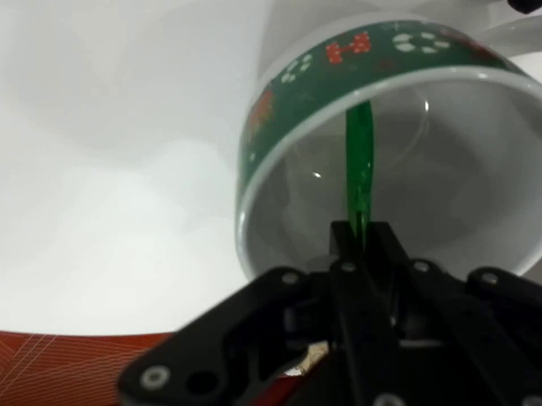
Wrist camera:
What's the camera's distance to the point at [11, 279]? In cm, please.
28.1 cm
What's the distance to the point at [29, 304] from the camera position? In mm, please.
300 mm
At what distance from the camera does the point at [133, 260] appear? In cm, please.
27.6 cm
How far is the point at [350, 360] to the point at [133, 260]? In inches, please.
8.8 in
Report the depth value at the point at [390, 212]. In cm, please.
21.9 cm
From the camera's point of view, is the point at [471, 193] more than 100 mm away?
Yes
